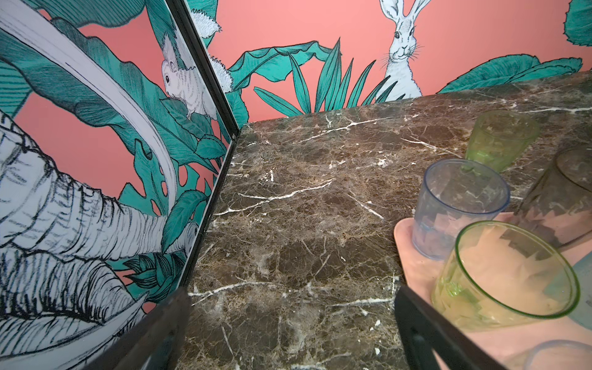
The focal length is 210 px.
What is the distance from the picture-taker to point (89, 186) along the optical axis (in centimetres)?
28.8

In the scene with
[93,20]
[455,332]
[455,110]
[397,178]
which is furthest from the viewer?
[455,110]

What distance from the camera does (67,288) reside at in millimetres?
259

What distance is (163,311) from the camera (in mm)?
78

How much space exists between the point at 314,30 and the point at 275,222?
18.20 inches

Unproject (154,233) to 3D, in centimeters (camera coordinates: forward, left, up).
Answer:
(39.3, 27.0, -8.7)

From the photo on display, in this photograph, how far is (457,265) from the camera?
0.684ft

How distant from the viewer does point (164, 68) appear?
44.6 cm

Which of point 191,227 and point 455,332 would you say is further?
point 191,227

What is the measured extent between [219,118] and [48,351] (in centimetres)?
58.1

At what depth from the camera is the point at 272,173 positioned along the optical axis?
0.535m

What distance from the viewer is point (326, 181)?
486 millimetres

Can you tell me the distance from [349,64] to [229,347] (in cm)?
65.4

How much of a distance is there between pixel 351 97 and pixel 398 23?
0.648ft

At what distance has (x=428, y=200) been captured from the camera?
26.5 cm

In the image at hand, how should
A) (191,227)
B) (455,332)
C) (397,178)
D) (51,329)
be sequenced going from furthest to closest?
1. (191,227)
2. (397,178)
3. (51,329)
4. (455,332)

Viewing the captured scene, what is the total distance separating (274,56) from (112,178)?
0.471 m

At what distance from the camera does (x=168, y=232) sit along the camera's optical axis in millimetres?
427

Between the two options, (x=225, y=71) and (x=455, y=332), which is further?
(x=225, y=71)

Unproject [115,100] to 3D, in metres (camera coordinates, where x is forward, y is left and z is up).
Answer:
(0.331, 0.297, 0.130)

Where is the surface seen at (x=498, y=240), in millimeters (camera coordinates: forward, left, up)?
(231, -215, -54)

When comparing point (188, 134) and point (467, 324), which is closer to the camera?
point (467, 324)

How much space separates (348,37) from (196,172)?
513mm
